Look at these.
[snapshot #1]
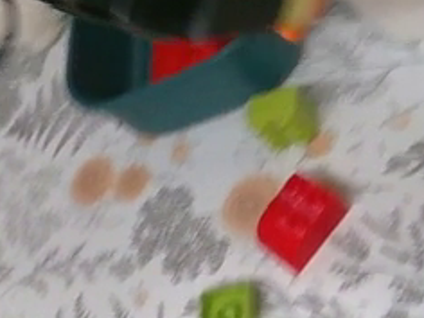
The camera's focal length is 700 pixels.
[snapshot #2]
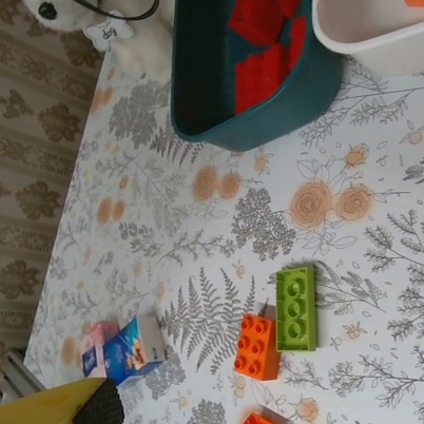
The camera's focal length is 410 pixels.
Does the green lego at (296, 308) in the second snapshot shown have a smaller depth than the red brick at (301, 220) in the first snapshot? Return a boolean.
true
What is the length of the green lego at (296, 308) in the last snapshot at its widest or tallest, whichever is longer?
roughly 2.5in
